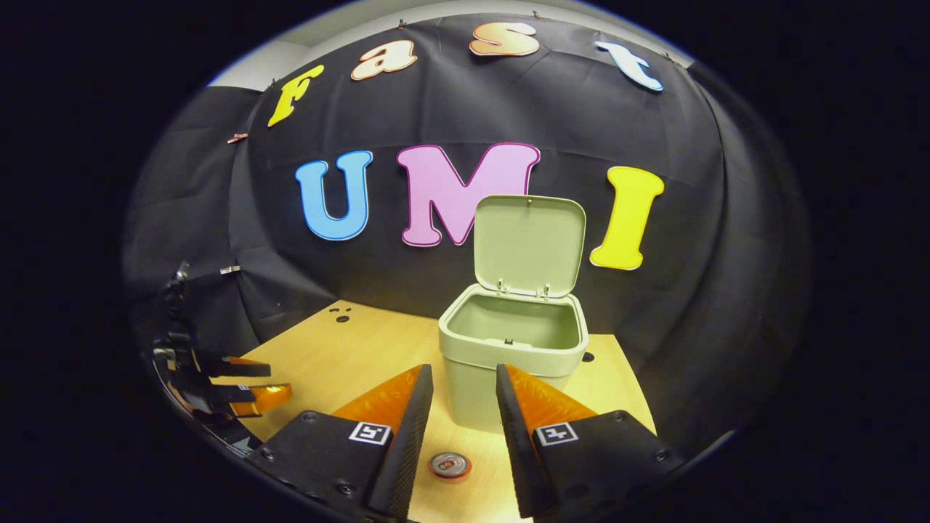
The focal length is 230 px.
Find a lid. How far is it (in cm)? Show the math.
Location: (527, 226)
Endpoints: (474, 241), (582, 249)
Size in the image = sqrt((582 - 474)^2 + (249 - 241)^2) = 108 px
Actual size: about 18.7 cm
Distance = focal length * actual size / size in the image = 230 * 18.7 / 108 = 39.8 cm
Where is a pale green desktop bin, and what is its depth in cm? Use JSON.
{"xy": [511, 322], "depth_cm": 45.8}
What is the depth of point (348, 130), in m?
0.500
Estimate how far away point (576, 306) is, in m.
0.339
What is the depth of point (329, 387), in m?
0.411
